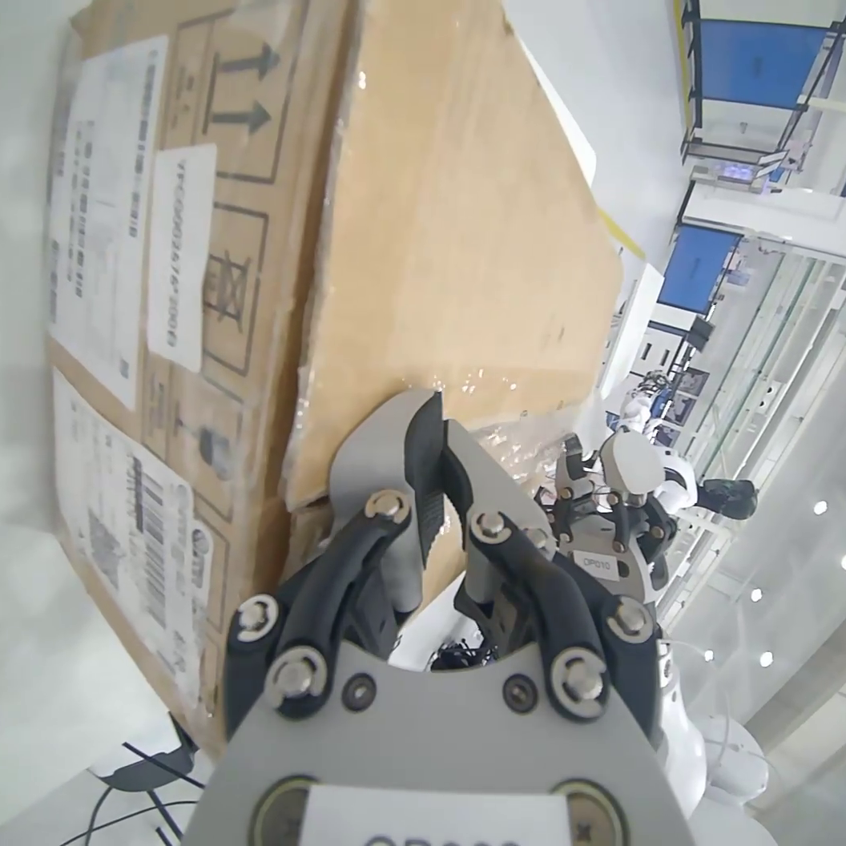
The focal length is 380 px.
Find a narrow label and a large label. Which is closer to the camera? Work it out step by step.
Narrow label: pixel (183, 175), depth ≈ 8.4 cm
Large label: pixel (105, 159), depth ≈ 10.5 cm
Comparison: 8.4 < 10.5
Closer: narrow label
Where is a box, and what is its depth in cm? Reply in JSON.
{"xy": [308, 210], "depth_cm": 6.7}
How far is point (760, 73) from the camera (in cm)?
287.5
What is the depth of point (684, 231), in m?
5.428
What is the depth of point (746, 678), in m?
5.384
